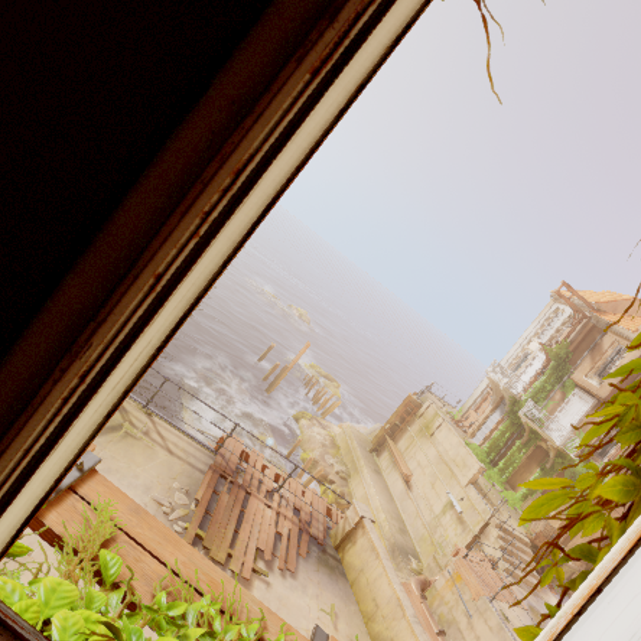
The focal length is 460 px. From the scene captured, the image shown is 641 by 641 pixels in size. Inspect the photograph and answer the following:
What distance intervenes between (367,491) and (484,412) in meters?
11.8

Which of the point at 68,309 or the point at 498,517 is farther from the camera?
the point at 498,517

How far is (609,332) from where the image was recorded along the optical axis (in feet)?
92.7

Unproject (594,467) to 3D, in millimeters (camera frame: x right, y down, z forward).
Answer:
(875, 466, 1429)

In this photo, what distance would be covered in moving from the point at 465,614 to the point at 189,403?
62.0ft

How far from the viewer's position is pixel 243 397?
3629cm

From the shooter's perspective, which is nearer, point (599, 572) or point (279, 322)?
point (599, 572)

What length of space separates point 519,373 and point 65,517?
35.4 meters

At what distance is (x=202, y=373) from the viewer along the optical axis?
114 ft

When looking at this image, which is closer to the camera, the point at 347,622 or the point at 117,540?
the point at 117,540

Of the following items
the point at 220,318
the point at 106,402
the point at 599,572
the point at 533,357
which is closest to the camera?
the point at 106,402

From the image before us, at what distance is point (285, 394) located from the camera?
44633 mm

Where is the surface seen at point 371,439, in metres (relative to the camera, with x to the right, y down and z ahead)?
(4.13, 9.25, 36.69)

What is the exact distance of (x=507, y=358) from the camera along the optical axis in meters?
36.2

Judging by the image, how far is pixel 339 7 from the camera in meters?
0.70

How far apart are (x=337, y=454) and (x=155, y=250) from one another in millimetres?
34402

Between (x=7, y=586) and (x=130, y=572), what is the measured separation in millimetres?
656

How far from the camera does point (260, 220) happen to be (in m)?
0.98

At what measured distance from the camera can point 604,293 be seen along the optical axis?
3315 cm

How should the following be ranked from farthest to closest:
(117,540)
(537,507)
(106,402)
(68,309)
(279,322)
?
(279,322), (117,540), (537,507), (106,402), (68,309)

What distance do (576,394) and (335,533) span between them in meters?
22.3

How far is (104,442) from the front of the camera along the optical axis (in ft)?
34.9

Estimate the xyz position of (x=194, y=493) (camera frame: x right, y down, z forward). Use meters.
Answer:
(-2.81, 3.88, 11.11)
